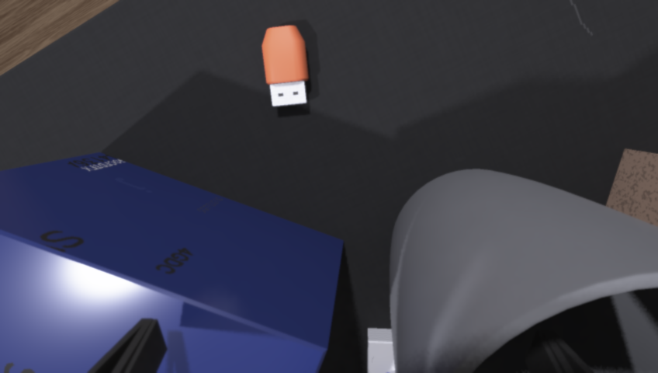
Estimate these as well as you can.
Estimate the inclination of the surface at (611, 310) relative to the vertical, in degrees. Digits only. 3
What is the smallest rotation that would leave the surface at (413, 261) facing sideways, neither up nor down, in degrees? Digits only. 1
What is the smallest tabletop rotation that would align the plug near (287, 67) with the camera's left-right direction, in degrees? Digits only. 84
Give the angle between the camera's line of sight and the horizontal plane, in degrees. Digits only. 77
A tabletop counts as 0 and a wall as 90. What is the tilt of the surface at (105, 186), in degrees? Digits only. 90
